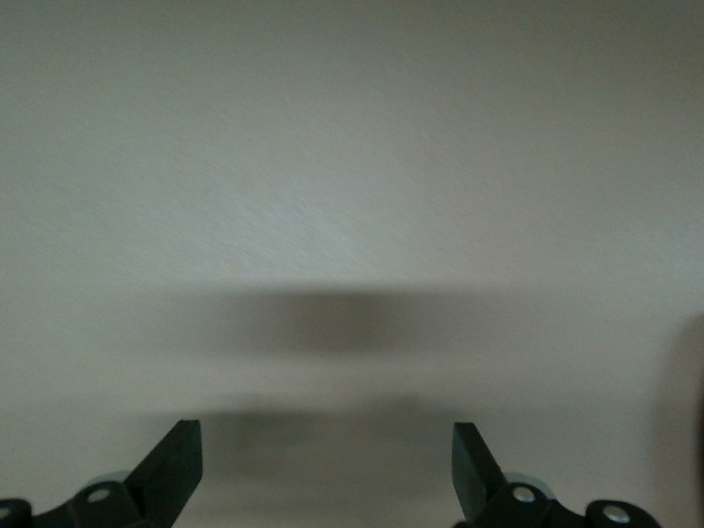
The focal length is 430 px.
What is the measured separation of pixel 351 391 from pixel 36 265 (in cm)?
15.4

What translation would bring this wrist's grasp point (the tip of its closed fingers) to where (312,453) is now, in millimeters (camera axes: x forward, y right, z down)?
(35, -10, 25)

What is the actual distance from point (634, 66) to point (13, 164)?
0.30 m

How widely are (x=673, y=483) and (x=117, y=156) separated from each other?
1.027 ft

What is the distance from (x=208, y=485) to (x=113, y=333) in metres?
0.08

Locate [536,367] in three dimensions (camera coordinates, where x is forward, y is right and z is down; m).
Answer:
(0.207, 0.088, 0.048)

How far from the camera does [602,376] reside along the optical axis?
0.21 meters

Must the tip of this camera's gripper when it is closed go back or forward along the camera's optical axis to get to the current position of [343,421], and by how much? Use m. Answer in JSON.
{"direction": "forward", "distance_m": 0.036}

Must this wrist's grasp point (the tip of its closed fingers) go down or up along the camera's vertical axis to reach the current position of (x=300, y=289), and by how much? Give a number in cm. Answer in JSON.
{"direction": "up", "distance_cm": 5.2}

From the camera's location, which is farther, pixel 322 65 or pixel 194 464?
pixel 322 65

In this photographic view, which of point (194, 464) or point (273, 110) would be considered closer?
point (194, 464)

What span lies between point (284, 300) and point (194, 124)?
9.2 cm

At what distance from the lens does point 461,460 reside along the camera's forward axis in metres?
0.14

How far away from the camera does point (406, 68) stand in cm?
20.4

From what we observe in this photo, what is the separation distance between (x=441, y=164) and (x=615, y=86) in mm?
99

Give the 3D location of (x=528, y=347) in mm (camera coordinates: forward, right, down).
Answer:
(207, 84, 38)

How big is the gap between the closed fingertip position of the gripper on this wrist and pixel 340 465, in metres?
0.05

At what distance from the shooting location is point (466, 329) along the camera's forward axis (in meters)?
0.20

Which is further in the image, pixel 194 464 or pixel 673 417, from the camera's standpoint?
pixel 673 417

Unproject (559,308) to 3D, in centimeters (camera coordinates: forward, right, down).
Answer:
(20.8, 10.0, 2.0)

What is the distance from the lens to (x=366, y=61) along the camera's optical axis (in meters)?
0.20

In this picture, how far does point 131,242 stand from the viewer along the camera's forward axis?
193 millimetres

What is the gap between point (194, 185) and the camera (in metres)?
0.20

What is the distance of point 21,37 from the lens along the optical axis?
19.3 cm

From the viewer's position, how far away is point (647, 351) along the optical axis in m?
0.21
